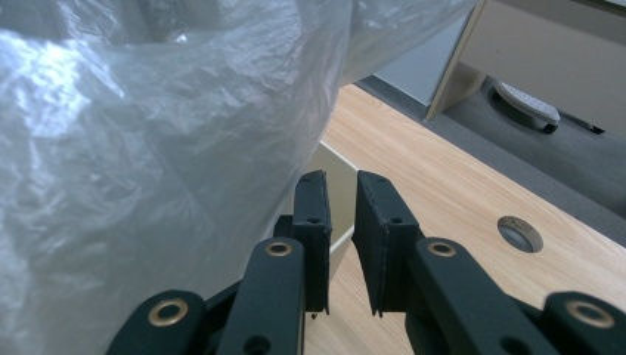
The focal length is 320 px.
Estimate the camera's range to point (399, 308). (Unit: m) around 0.077m
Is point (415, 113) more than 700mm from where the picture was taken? yes
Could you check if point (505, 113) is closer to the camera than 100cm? no
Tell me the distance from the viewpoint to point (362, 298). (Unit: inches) around 10.9in
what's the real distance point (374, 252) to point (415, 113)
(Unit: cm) around 161.4cm
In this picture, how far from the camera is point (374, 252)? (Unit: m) around 0.080m
